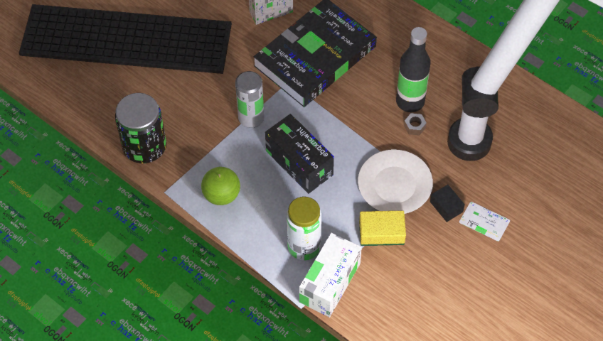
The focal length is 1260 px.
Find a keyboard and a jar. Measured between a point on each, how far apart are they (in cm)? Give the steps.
Keyboard: at (126, 38), depth ≈ 266.3 cm
Jar: at (140, 128), depth ≈ 241.5 cm
Gap across the image ≈ 20.7 cm
Depth gap = 266.3 - 241.5 = 24.8 cm
Distance = √(gap across the image² + depth gap²) = √(20.7² + 24.8²) = 32.3 cm
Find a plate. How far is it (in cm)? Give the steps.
Location: (395, 181)
Opposite edges: (358, 176), (432, 185)
Apparent size = √((432 - 358)² + (185 - 176)²) = 75 px
True size ≈ 14.7 cm
Depth = focal length × true size / apparent size = 1260 × 14.7 / 75 = 247.0 cm
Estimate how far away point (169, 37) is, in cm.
266.5
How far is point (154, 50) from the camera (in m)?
2.647
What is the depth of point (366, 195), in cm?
247.2
